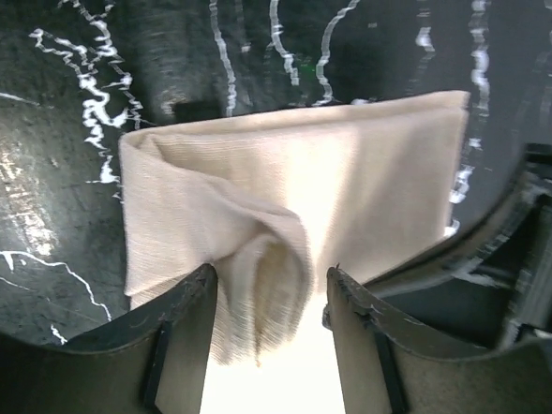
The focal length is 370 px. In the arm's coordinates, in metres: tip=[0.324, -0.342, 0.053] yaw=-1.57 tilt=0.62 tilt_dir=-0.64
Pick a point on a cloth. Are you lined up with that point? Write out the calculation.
Cloth: at (272, 197)
Where the gripper would land if lowered straight down: (266, 265)
Error right in the picture ≈ 0.011 m
Error up in the picture ≈ 0.024 m
Picture right, in the arm's axes = (cos(yaw), sin(yaw)) = (cos(-1.57), sin(-1.57)) = (0.001, -1.000)
Picture up, in the arm's axes = (-sin(yaw), cos(yaw)) = (1.000, 0.001)
Move = error right × picture right + error up × picture up = 0.011 × (0.001, -1.000) + 0.024 × (1.000, 0.001) = (0.024, -0.011) m
Target = tip + move = (0.324, -0.342) + (0.024, -0.011) = (0.348, -0.353) m
Distance to move = √(0.024² + (-0.011)²) = 0.026 m
Lined up (within 0.02 m)? 0.026 ≥ 0.02, so no
